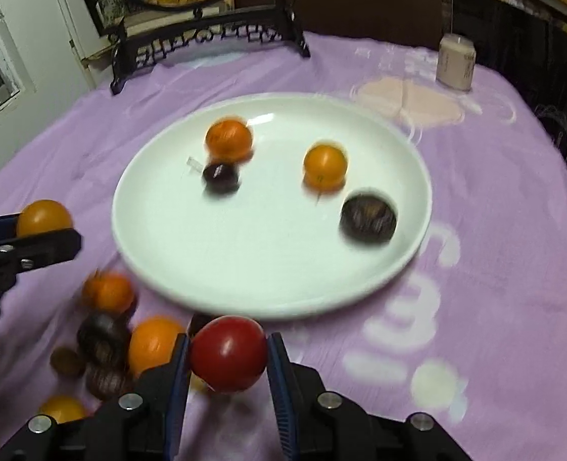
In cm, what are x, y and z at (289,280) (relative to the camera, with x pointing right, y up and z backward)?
(0.4, -3.2, -20.1)

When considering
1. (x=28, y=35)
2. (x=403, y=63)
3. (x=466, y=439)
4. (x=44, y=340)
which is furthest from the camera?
(x=28, y=35)

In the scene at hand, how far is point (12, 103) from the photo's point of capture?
86.7 centimetres

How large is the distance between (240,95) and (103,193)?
22.8cm

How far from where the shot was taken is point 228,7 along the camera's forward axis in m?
1.02

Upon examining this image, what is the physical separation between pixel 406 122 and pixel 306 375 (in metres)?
0.34

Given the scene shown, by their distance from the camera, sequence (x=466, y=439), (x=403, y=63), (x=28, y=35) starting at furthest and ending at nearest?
(x=28, y=35)
(x=403, y=63)
(x=466, y=439)

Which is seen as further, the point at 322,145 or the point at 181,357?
the point at 322,145

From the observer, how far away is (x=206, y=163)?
291 millimetres

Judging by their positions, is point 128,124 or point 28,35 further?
point 28,35

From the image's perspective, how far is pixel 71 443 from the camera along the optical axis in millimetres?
51

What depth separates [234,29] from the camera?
0.52 meters

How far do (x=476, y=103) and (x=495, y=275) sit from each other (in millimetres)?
328

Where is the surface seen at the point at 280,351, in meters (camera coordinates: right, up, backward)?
(0.000, -0.042, -0.103)

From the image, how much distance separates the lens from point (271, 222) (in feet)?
0.77

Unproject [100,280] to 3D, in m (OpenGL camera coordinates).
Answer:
(-0.121, -0.032, -0.180)

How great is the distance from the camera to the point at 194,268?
21.0 cm

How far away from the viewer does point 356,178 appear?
10.35 inches

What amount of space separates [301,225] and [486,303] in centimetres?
15.1

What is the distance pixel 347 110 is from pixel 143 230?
22.6 cm

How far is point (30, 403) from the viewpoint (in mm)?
139

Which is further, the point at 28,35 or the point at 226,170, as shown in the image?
the point at 28,35

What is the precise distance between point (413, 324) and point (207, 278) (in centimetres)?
14.0
